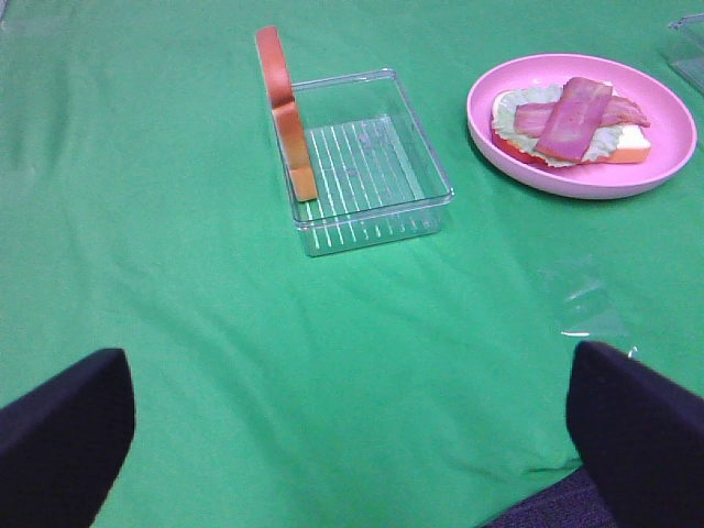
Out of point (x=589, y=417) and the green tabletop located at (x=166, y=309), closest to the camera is point (x=589, y=417).
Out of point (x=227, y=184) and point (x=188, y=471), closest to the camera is point (x=188, y=471).
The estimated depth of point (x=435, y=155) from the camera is 46.5 cm.
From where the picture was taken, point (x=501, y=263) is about 45.1 cm away.
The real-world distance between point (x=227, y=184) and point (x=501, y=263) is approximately 26.4 cm.
